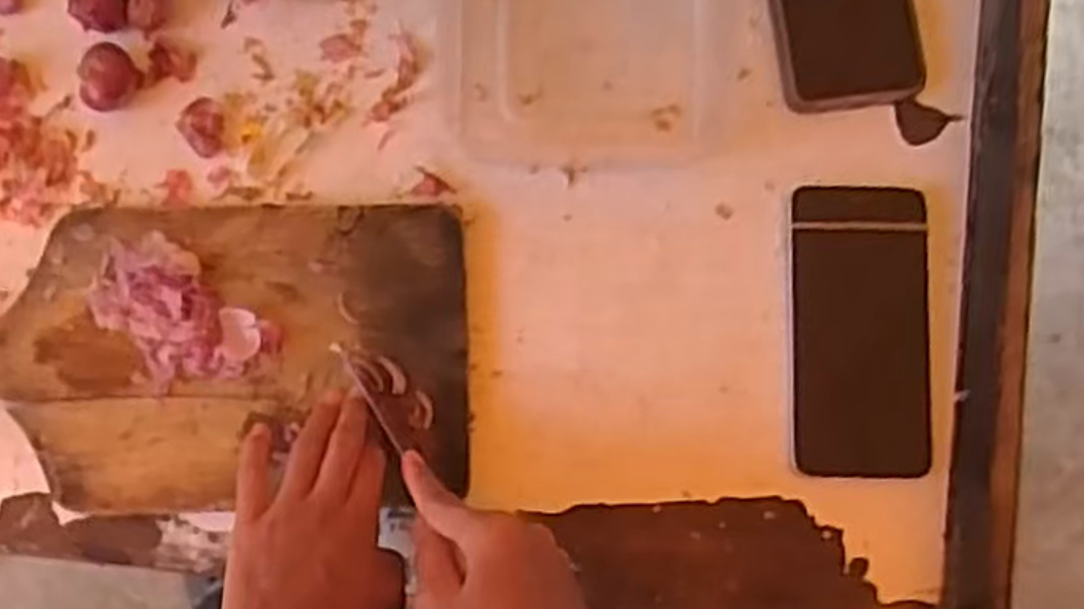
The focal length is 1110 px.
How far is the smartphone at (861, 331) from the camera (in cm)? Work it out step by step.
Edges: (861, 187), (861, 479)
True size parallel to the image plane ~ 16.0 cm
Apparent size = 479 - 187 = 292 px
Distance from the camera = focal length * true size / apparent size = 1110 * 16.0 / 292 = 60.8 cm
